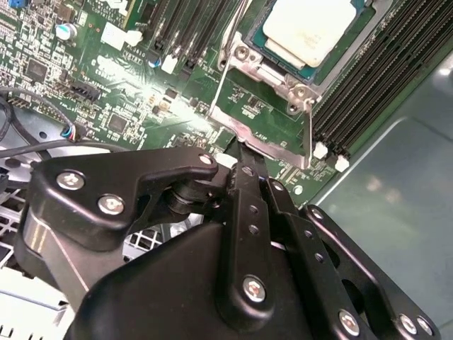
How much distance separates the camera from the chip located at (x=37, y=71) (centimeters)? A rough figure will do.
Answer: 18 centimeters
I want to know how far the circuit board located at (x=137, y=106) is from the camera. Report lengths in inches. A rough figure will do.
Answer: 8 inches
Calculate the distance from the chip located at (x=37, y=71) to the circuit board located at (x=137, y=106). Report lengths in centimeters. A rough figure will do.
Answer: 7 centimeters
